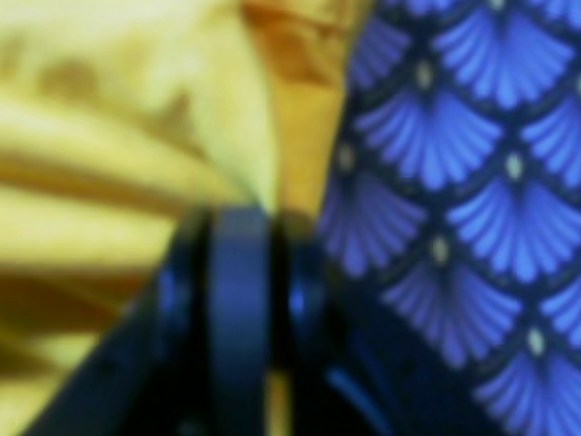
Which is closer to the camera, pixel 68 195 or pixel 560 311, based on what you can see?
pixel 68 195

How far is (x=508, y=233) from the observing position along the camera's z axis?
6.37 inches

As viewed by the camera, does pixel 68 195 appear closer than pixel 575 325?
Yes

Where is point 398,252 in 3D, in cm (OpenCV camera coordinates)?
(2.4, 0.8, 15.8)

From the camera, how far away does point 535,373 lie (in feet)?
0.513

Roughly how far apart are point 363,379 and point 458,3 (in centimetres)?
11.6

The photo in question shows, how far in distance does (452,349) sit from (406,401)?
0.084 m

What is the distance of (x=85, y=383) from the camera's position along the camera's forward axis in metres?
0.078

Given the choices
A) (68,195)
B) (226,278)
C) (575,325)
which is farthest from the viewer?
(575,325)

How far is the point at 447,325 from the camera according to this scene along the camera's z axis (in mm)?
155

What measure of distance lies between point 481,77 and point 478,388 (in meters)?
0.070

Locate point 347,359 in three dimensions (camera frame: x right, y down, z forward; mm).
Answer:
(7, 17, 84)

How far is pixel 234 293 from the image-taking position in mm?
90

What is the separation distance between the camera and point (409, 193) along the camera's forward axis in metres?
0.161

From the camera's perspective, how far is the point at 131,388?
0.077 m

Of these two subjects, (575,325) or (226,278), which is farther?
(575,325)

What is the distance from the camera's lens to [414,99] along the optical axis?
6.48 inches

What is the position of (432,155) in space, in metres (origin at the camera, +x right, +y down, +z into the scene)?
(0.031, -0.013, 0.163)

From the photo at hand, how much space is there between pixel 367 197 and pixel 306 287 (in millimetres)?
70

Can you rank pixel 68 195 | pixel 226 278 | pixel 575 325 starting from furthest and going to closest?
pixel 575 325
pixel 68 195
pixel 226 278

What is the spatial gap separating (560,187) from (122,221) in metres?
0.098

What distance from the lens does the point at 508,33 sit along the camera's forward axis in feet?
0.562

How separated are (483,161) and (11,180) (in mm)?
100
